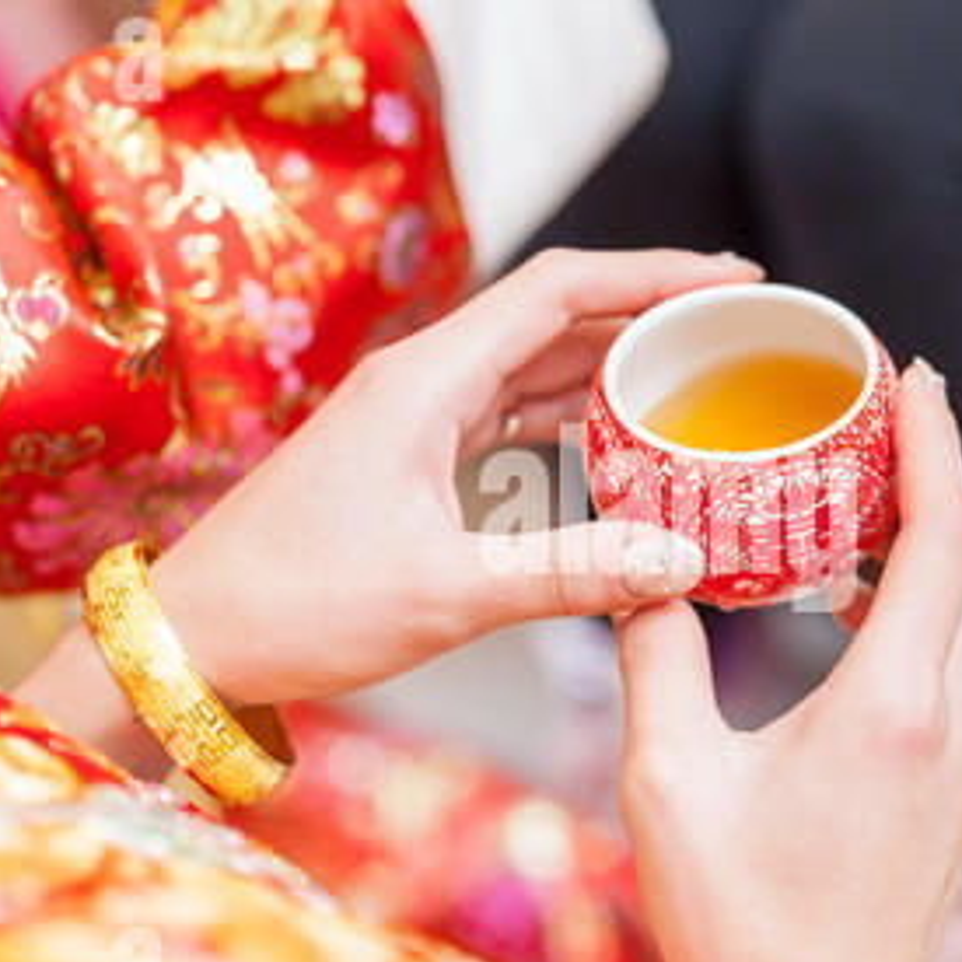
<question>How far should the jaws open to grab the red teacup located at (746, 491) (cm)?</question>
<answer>Just about 7.0 centimeters.</answer>
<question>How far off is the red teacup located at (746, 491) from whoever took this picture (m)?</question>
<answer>It's about 0.582 meters away.</answer>
